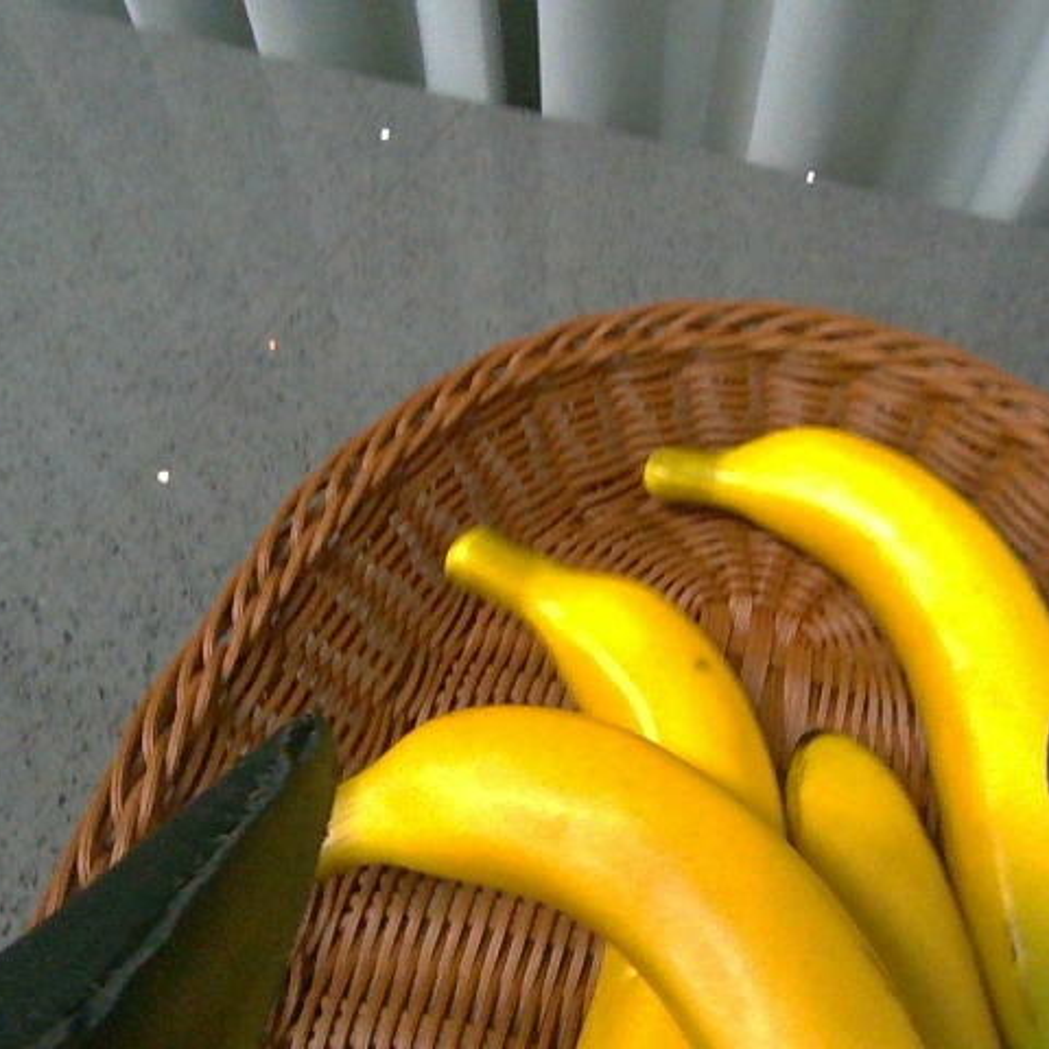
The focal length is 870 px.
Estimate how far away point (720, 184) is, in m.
0.43
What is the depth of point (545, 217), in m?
0.41
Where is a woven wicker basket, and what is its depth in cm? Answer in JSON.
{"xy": [339, 621], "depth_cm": 23.4}
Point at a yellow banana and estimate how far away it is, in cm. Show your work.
Location: (538, 803)
Edge pixels: (379, 760), (895, 994)
Span in the image = sqrt((895 - 379)^2 + (994 - 760)^2) = 567 px
Real span: about 10.5 cm
Distance from the camera = focal length * real span / span in the image = 870 * 10.5 / 567 = 16.1 cm
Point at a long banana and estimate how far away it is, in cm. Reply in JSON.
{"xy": [641, 667], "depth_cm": 20.8}
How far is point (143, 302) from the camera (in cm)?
36.3
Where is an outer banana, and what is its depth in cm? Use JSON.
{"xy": [853, 824], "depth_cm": 20.6}
